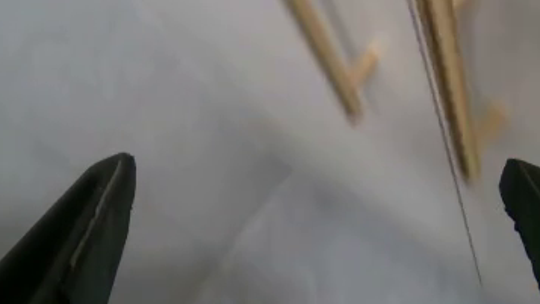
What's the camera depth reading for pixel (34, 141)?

About 65.0 centimetres from the camera.

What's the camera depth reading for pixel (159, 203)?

About 82.8 centimetres from the camera.

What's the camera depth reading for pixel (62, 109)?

About 65.6 centimetres from the camera.

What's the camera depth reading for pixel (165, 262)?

About 89.5 centimetres from the camera.

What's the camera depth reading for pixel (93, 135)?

About 69.8 centimetres from the camera.

